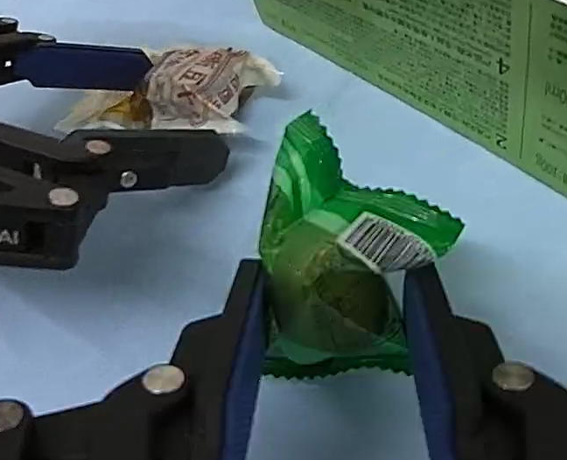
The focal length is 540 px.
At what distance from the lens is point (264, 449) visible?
0.14 metres

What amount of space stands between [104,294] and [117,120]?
76 millimetres

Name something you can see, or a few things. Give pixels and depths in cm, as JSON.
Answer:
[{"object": "green packet", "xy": [335, 265], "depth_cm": 10.3}]

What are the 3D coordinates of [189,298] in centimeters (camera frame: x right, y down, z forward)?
(-3.0, 2.2, 16.8)

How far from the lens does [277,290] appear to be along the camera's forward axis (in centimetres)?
10.9

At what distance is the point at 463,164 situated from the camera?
0.546 feet

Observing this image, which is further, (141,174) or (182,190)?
(182,190)

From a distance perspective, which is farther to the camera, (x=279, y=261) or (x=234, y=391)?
(x=279, y=261)

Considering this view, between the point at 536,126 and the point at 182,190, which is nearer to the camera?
the point at 536,126

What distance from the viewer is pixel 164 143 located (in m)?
0.16

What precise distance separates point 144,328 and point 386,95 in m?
0.12

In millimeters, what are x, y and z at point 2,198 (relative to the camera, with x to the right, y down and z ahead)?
(-67, -5, 116)

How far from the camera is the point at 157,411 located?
75 mm

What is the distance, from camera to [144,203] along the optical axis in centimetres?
19.4

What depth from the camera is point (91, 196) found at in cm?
13.7

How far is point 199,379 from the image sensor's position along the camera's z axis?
0.08m

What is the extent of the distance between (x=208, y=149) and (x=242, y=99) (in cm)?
4.7

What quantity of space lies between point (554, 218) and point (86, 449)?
0.450ft
